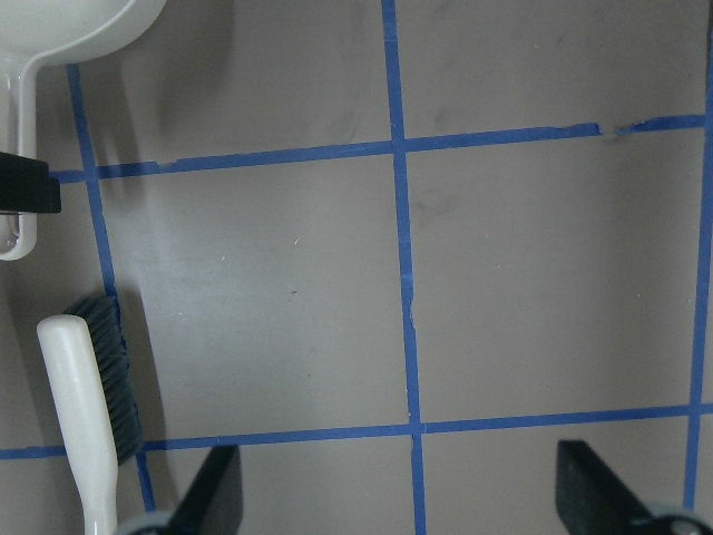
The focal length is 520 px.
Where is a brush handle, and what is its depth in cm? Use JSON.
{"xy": [65, 340], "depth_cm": 37.7}
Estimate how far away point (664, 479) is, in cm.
45.8
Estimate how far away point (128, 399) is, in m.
0.438
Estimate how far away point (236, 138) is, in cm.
40.2
